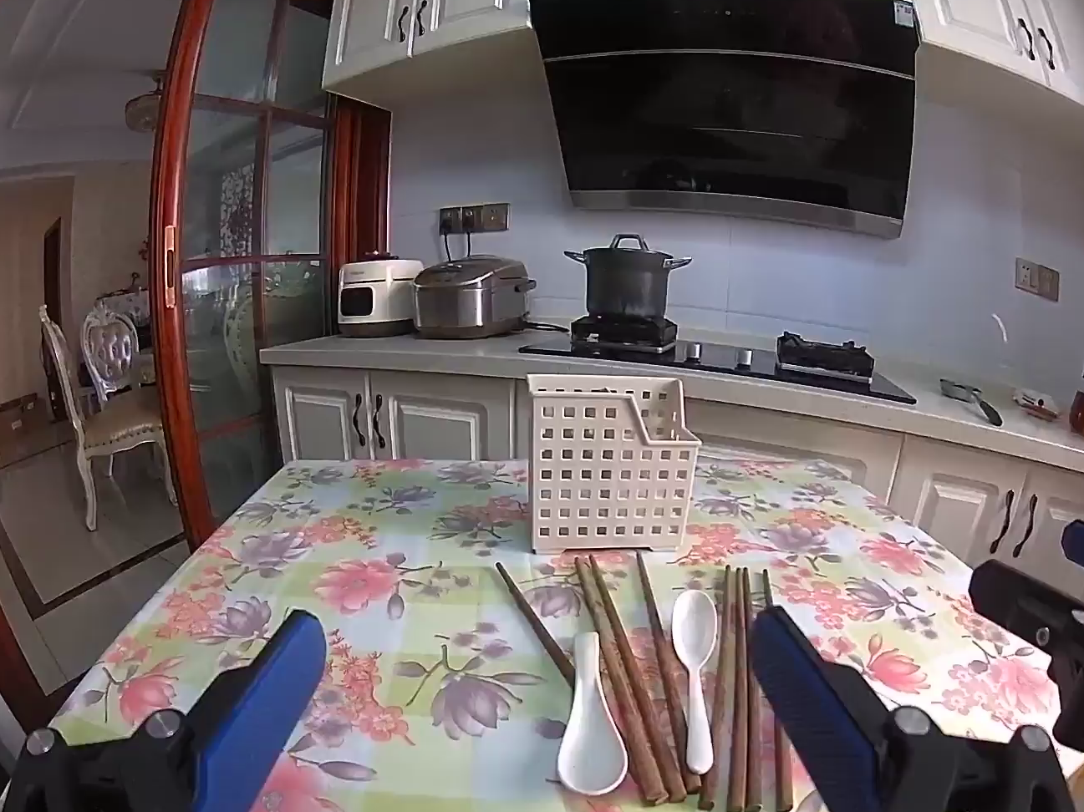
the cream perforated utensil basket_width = 5.7 in
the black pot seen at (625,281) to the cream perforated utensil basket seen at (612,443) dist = 29.7 in
